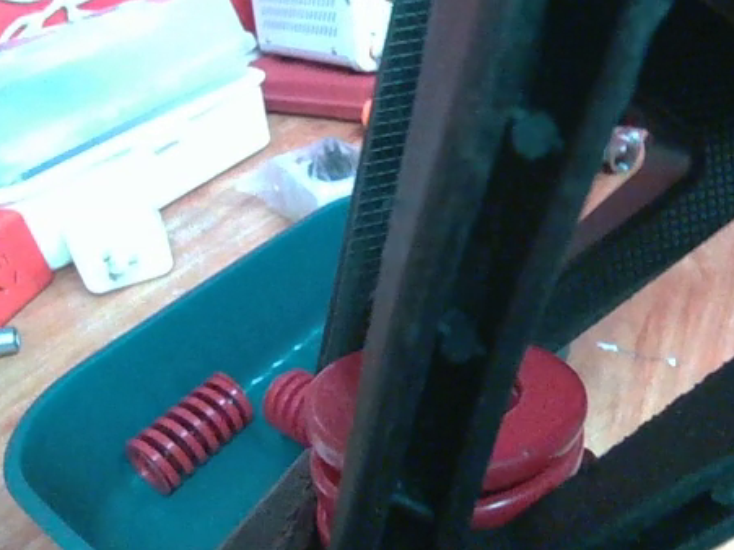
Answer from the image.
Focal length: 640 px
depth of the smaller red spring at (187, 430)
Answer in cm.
28.6

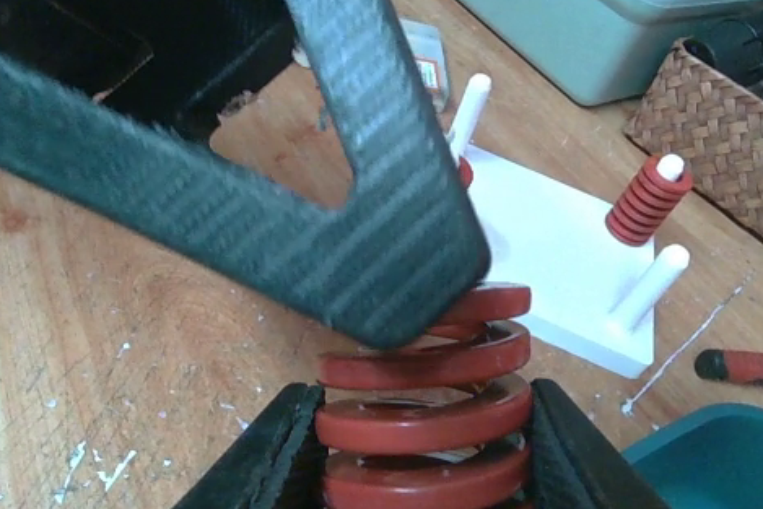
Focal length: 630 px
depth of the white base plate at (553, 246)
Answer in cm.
37.0

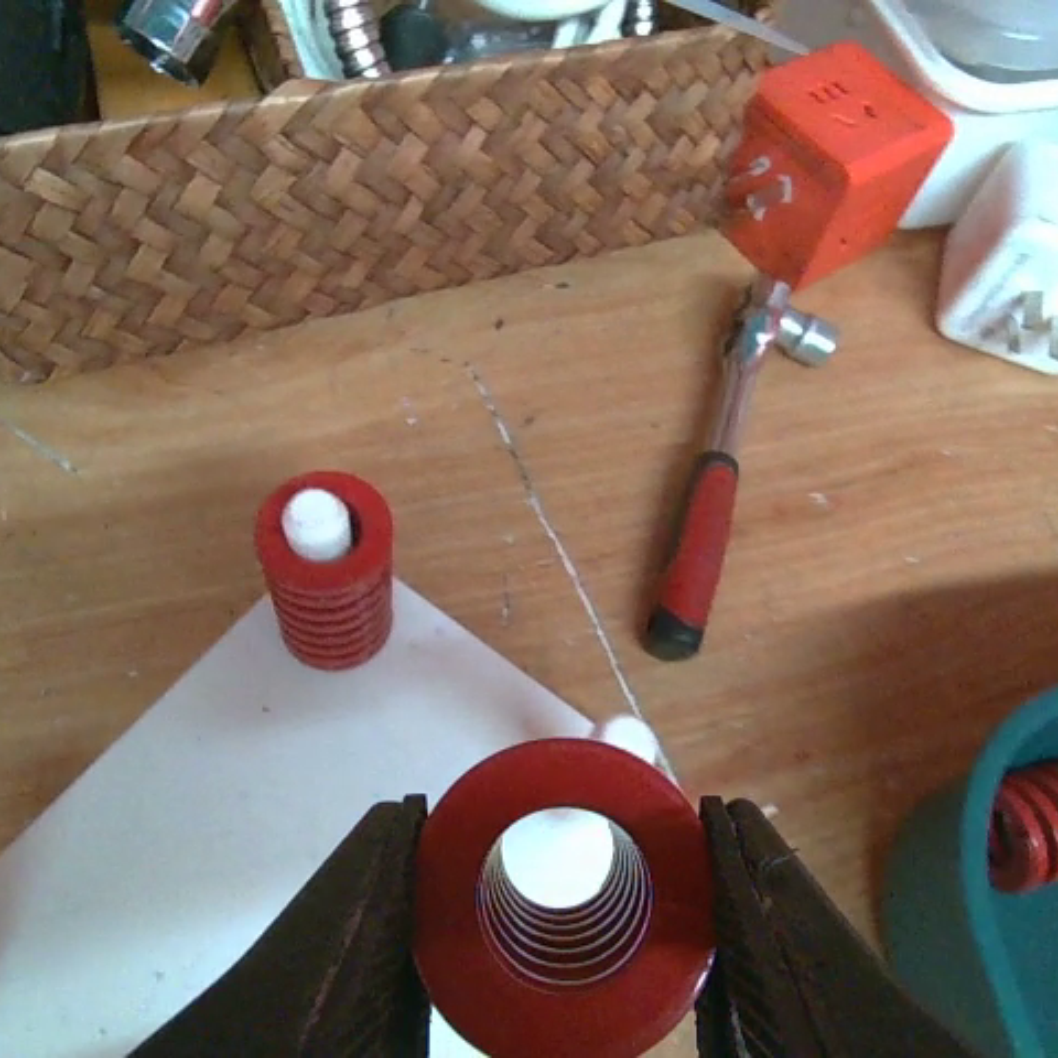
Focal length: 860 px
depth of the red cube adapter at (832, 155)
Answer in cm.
28.8

